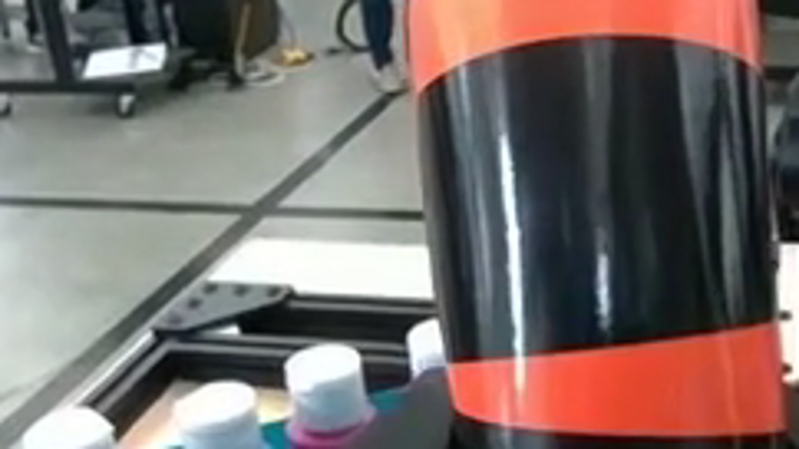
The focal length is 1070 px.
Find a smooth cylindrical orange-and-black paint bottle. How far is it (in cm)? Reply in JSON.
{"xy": [586, 21], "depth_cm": 8.7}
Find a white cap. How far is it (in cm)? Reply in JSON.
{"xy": [219, 411], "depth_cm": 36.2}
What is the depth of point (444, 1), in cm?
9.3
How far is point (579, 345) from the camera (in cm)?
8.4
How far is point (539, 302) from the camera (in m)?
0.09
